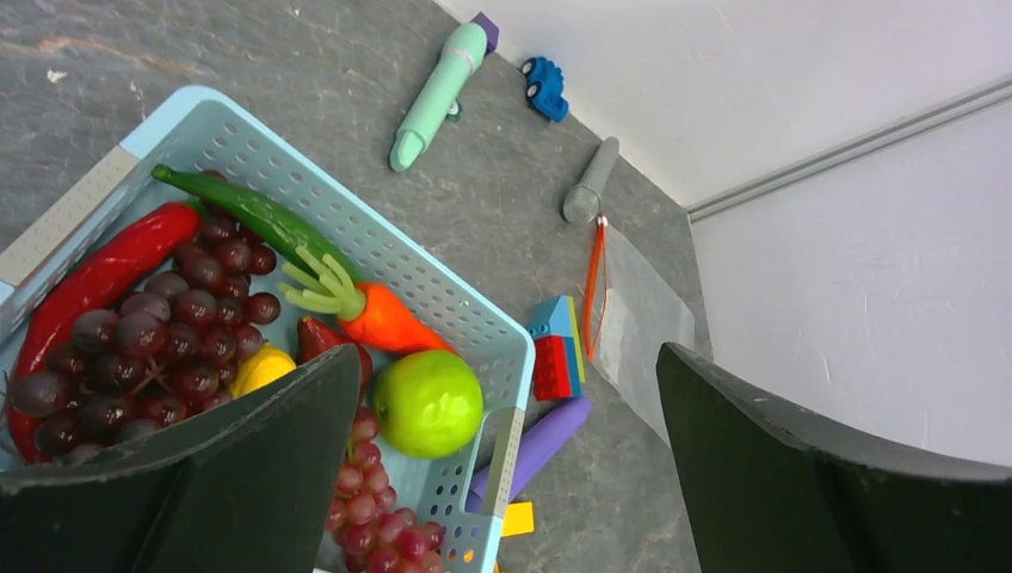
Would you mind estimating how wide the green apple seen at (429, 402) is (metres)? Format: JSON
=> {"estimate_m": 0.073}
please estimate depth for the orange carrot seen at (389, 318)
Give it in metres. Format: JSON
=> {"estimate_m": 0.352}
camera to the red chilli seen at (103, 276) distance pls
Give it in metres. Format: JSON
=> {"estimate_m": 0.266}
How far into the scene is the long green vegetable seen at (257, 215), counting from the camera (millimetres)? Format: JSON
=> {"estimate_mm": 308}
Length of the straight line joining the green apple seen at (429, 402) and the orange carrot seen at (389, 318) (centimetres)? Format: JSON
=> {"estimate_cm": 6.3}
